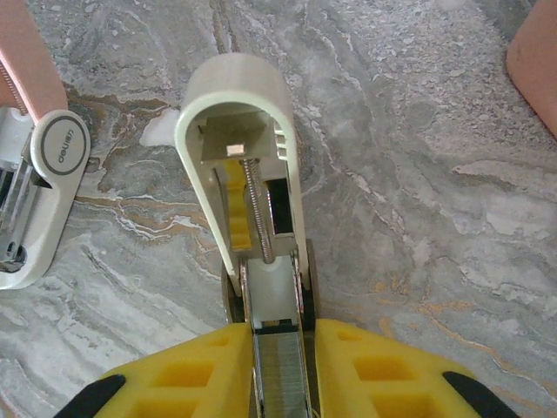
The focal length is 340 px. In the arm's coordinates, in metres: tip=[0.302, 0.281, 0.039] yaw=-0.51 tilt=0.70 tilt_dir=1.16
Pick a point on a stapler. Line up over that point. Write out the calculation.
Stapler: pixel (281, 361)
Going straight down, the gripper lands at: (284, 336)
Error right in the picture ~ -0.001 m
Error up in the picture ~ -0.007 m
Picture right, in the arm's axes = (cos(yaw), sin(yaw)) = (cos(-0.51), sin(-0.51)) = (0.873, -0.488)
Picture up, in the arm's axes = (-sin(yaw), cos(yaw)) = (0.488, 0.873)
Move = error right * picture right + error up * picture up = -0.001 * (0.873, -0.488) + (-0.007) * (0.488, 0.873) = (-0.004, -0.006) m
Goal = tip + move = (0.302, 0.281) + (-0.004, -0.006) = (0.298, 0.275) m
Length of the move = sqrt((-0.004)**2 + (-0.006)**2) = 0.007 m
Already lined up (within 0.02 m)? 0.007 < 0.02, so yes
